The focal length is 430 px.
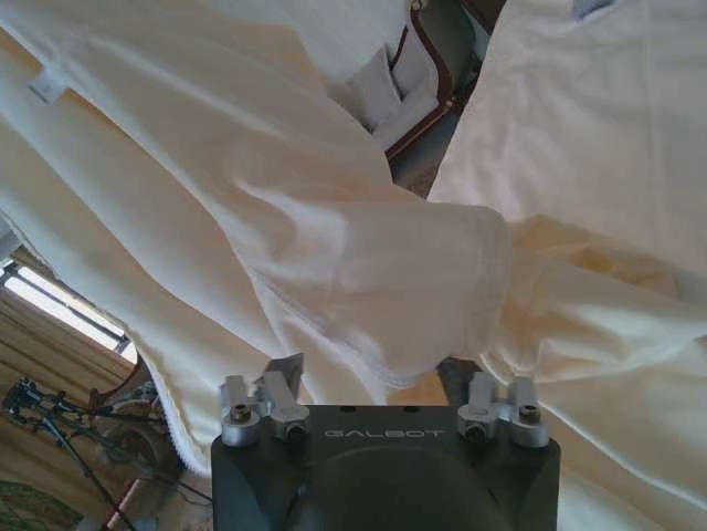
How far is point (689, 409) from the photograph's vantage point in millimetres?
260

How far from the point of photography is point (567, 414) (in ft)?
1.005

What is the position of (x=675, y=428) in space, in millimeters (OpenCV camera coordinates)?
(199, 98, 262)

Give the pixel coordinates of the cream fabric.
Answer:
(365, 254)

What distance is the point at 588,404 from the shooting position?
300mm

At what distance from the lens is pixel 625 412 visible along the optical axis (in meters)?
0.282

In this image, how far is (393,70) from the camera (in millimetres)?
3047

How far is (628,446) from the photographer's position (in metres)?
0.272

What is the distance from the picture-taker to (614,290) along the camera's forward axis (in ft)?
0.936

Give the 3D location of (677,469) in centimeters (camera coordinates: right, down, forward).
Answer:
(19.3, 11.8, 25.2)

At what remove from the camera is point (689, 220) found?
33.6cm
